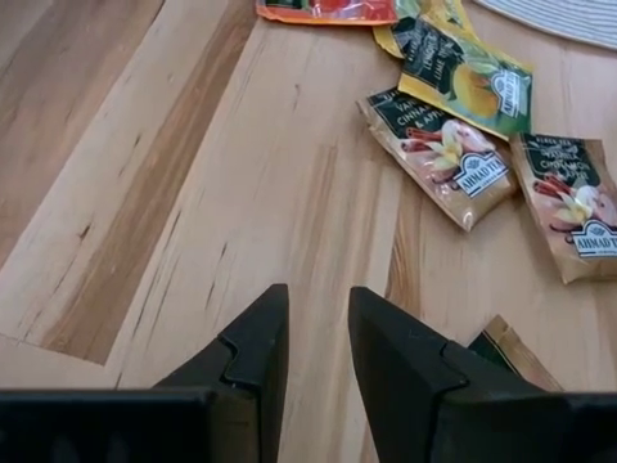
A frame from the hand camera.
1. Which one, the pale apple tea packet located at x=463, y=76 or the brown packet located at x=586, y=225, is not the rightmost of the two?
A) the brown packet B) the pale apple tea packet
B
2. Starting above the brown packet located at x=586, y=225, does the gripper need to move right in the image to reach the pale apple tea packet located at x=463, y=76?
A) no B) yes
A
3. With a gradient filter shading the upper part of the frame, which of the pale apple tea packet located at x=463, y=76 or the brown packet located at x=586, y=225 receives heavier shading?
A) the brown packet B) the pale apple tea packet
B
